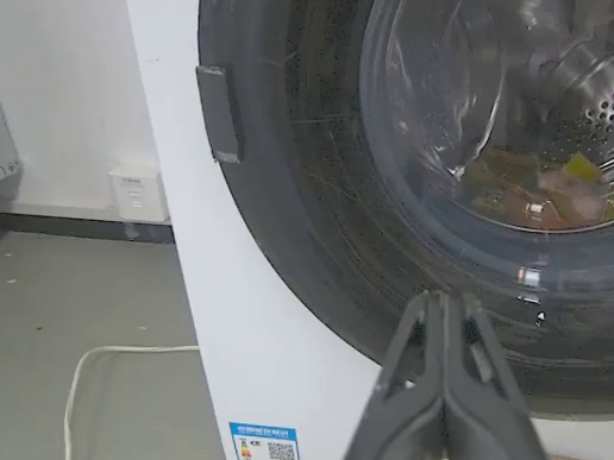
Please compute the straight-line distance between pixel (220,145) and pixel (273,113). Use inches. 1.6 inches
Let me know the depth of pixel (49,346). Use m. 1.000 meters
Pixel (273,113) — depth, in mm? 405 millimeters
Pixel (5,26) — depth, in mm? 1112 millimeters
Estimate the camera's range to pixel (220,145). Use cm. 41.6 centimeters
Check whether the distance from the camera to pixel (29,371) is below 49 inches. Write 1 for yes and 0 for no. 1
